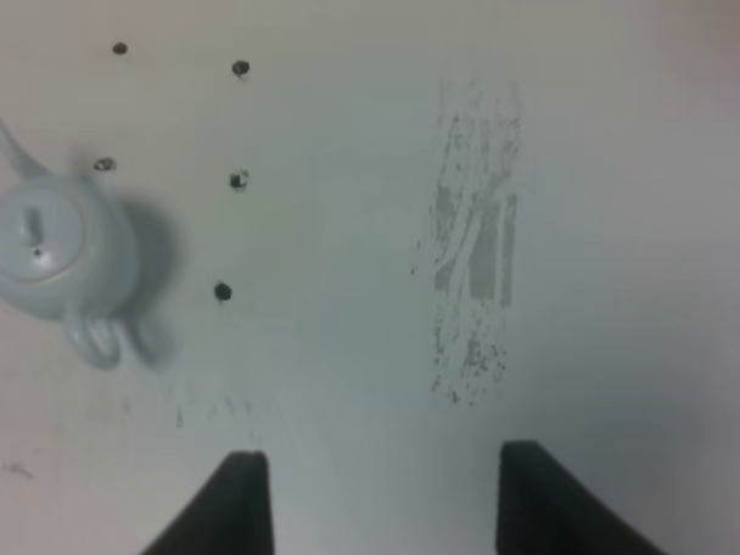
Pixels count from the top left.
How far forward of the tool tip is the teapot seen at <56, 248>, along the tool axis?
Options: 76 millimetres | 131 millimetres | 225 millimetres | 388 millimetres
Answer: 225 millimetres
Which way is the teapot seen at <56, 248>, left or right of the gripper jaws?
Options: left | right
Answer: left
